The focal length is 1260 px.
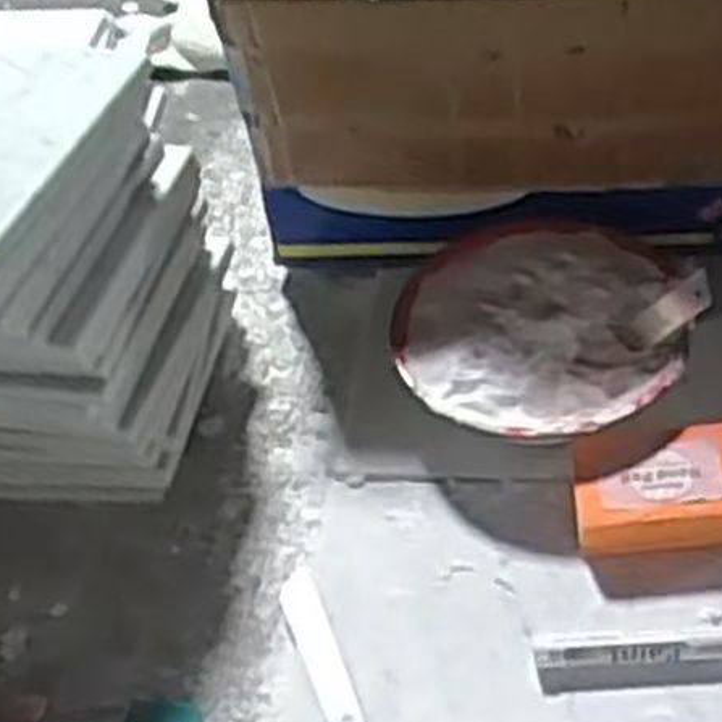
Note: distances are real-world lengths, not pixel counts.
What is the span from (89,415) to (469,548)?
20.4 centimetres

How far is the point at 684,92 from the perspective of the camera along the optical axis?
67.4cm

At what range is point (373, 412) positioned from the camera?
717 millimetres

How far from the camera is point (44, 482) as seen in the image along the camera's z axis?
73.3 centimetres

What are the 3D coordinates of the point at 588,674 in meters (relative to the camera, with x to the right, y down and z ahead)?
(0.108, 0.149, 0.589)

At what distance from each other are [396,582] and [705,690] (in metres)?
0.166

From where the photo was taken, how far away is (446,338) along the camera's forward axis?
69.8 cm

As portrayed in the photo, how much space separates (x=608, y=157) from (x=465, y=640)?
29.0cm

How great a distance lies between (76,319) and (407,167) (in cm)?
22.2

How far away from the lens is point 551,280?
2.341 ft

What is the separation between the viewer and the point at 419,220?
78.2 cm

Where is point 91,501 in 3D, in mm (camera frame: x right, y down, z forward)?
(-149, 79, 728)

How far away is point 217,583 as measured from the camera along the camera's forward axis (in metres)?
0.686

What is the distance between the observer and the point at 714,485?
0.624 meters

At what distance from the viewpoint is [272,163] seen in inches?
29.93

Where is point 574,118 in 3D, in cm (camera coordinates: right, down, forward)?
(12.1, -13.7, 70.0)

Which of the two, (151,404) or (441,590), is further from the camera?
(151,404)

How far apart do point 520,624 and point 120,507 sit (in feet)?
0.802

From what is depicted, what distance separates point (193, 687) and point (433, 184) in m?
0.317
